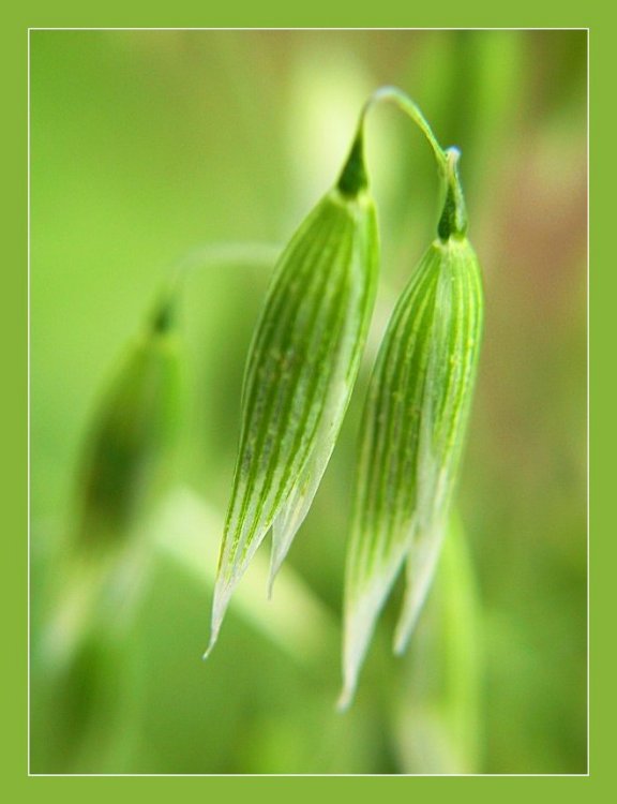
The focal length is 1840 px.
The camera is separated from the green husk at <412, 437> by 4 inches.
Measured along its longest side, the green husk at <412, 437> is about 1 inch.
